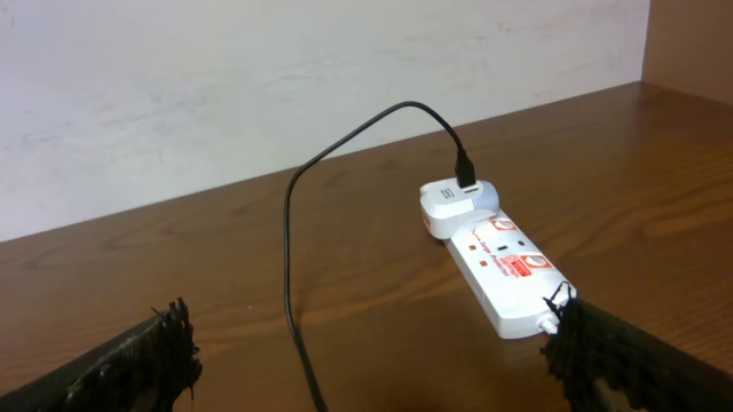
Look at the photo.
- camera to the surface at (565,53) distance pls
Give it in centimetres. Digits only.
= 60.2
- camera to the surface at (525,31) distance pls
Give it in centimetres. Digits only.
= 57.4
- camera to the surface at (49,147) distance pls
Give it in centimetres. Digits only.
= 55.6
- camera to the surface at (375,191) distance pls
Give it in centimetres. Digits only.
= 50.1
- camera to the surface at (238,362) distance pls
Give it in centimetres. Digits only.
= 30.8
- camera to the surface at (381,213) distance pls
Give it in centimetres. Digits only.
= 45.3
